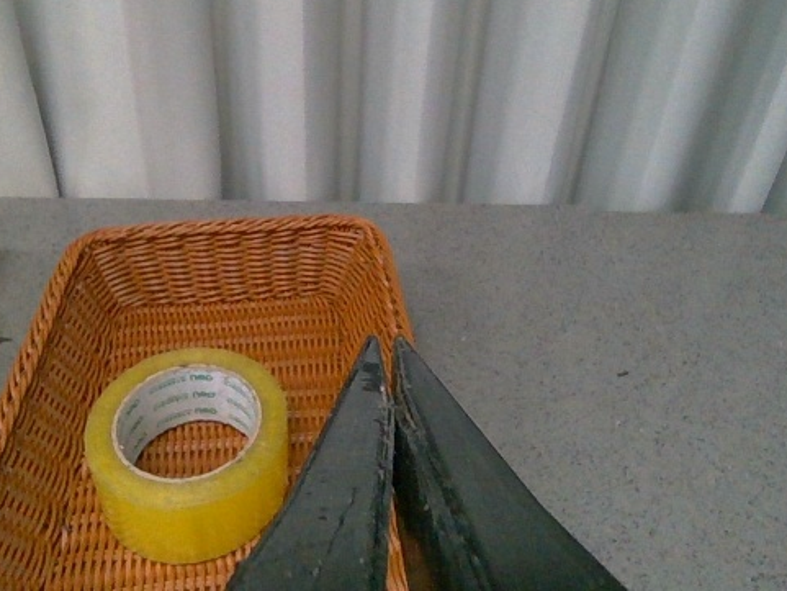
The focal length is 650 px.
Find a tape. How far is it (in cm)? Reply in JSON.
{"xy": [195, 518], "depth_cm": 31.9}
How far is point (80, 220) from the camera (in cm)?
64.7
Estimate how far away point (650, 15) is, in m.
0.60
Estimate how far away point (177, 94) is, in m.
0.61
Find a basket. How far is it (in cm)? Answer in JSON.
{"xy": [290, 292], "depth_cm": 52.4}
